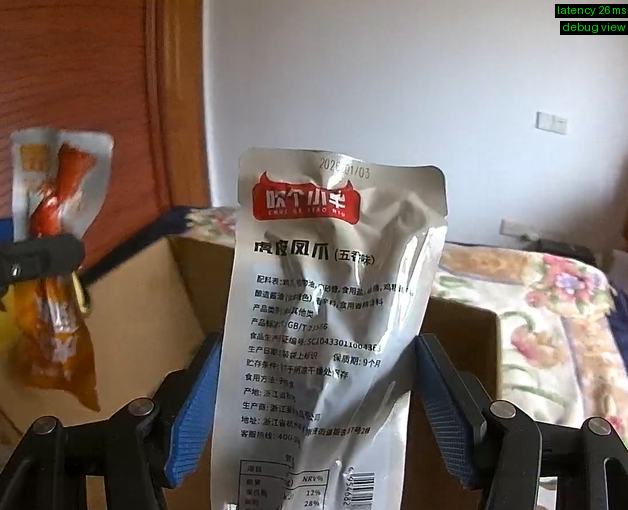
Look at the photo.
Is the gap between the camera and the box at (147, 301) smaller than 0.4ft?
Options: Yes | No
No
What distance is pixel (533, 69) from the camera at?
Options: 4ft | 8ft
4ft
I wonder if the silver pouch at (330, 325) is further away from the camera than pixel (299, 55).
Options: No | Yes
No
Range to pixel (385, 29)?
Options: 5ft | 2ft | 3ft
5ft
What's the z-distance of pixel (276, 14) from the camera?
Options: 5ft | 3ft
5ft
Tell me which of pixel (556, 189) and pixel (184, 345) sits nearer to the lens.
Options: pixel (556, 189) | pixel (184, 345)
pixel (184, 345)
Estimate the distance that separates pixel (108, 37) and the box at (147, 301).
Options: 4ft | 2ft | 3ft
3ft
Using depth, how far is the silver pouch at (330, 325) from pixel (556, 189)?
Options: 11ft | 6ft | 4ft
6ft
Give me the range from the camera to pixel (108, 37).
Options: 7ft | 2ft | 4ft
2ft
